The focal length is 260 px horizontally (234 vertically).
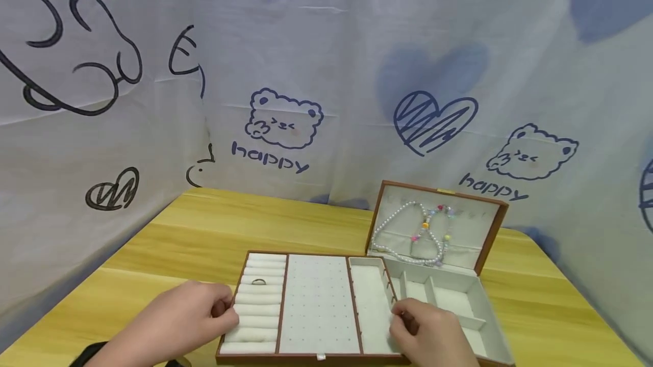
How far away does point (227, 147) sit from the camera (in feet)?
2.20

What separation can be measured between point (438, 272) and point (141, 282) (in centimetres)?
53.3

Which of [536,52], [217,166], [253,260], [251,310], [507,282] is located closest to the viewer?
[251,310]

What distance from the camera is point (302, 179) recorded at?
2.345ft

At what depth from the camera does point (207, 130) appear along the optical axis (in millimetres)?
645

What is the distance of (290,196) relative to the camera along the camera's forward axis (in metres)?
0.76

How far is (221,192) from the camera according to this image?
0.74m

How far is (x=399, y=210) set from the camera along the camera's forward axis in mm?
510

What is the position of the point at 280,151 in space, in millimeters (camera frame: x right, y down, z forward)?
(-126, -95, 670)

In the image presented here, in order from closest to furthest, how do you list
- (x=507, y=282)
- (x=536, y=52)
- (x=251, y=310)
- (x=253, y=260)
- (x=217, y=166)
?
(x=251, y=310), (x=253, y=260), (x=536, y=52), (x=507, y=282), (x=217, y=166)

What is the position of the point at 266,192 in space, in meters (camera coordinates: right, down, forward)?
(-0.182, 0.030, 0.756)

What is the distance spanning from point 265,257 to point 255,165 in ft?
1.25

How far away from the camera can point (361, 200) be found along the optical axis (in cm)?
74.2

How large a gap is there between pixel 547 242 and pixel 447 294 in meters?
0.42

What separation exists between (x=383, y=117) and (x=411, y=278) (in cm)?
39.6

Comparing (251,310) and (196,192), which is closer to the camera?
(251,310)

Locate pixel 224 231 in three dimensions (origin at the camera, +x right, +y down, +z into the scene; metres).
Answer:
(-0.243, 0.123, 0.600)

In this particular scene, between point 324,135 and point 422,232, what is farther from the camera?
point 324,135

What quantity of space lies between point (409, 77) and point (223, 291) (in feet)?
1.74

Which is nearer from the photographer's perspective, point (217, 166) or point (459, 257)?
point (459, 257)

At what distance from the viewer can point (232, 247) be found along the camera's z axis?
0.55 meters

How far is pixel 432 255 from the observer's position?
530mm

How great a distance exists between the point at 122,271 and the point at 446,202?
582 millimetres
